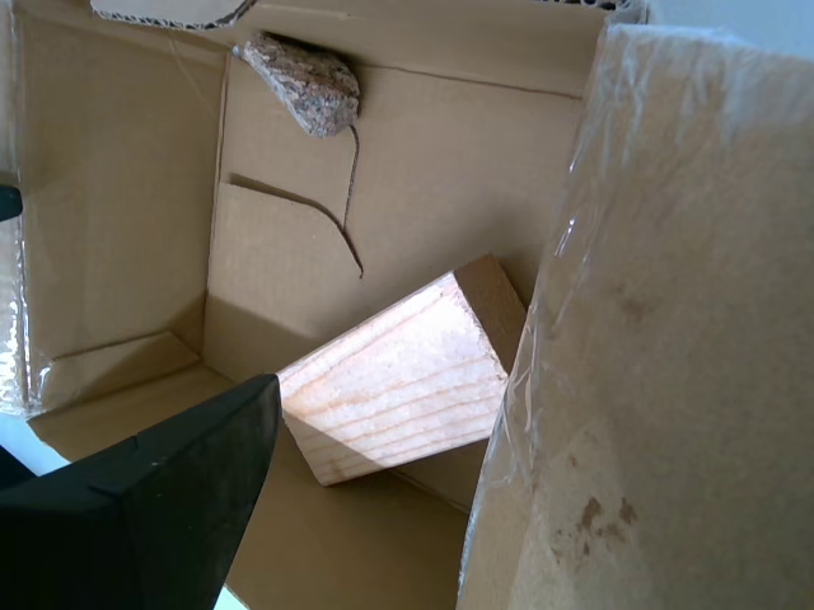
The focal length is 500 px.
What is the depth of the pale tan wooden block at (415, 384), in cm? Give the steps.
Actual size ≈ 6.0 cm
Edge pixels: (376, 316), (452, 448)
Size in pixels = √((452 - 376)² + (448 - 316)²) = 152 px
Depth = focal length · actual size / size in pixels = 500 · 6.0 / 152 = 19.7 cm
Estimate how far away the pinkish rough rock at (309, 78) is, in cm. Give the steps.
Actual size ≈ 4.6 cm
Edge pixels: (275, 38), (348, 125)
Size in pixels = √((348 - 275)² + (125 - 38)²) = 114 px
Depth = focal length · actual size / size in pixels = 500 · 4.6 / 114 = 20.2 cm
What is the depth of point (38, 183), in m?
0.216
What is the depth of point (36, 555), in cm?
4.5
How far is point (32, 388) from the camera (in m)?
0.240
